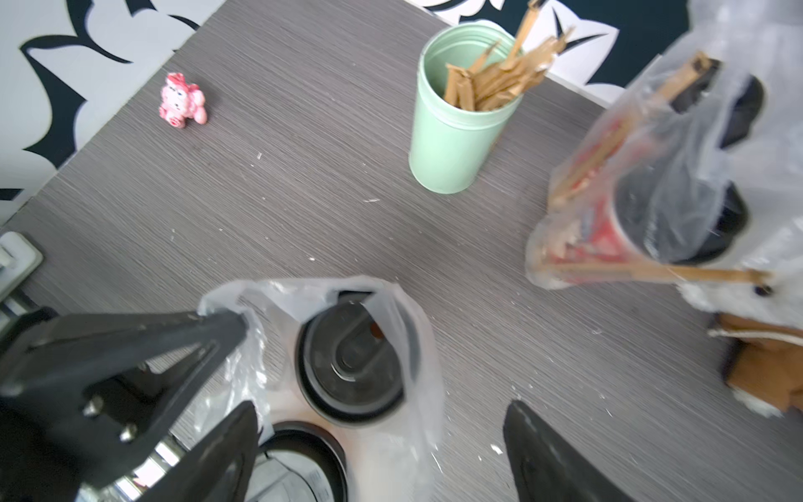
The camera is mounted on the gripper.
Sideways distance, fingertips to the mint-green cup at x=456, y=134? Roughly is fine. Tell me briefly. 7 centimeters to the right or so.
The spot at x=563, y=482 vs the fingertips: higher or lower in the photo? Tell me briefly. The spot at x=563, y=482 is lower in the photo.
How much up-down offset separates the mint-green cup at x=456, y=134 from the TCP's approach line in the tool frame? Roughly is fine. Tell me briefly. That's 6 centimeters up, gripper frame.
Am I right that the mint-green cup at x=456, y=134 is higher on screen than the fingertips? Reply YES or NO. YES.
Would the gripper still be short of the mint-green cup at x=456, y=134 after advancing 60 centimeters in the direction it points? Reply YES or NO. NO
